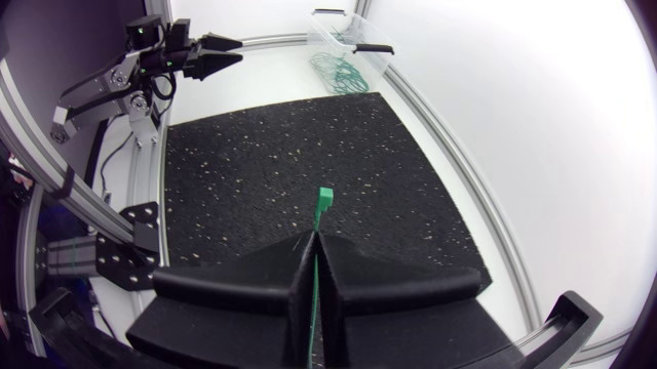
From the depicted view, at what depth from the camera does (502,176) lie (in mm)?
438

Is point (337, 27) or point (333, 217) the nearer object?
point (333, 217)

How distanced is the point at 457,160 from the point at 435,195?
142 mm

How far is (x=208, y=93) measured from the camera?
0.578 metres

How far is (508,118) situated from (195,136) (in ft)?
2.345

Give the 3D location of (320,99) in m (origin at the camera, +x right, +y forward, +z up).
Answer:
(0.004, 0.589, 0.190)

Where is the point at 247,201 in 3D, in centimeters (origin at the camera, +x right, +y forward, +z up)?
(-12.8, 40.7, -5.2)

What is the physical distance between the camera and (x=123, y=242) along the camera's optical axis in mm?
242

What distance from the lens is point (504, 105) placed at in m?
0.392

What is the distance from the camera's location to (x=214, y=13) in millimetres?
602

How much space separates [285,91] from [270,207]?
0.352 metres

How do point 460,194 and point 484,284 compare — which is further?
point 460,194

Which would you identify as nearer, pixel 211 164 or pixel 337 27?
pixel 211 164

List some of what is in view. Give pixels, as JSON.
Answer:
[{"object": "bin", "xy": [354, 43]}]

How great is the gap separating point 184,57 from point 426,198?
551 millimetres

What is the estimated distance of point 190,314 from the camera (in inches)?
1.29

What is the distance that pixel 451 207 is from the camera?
0.459 m

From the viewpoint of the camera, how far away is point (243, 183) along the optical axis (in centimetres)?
42.5
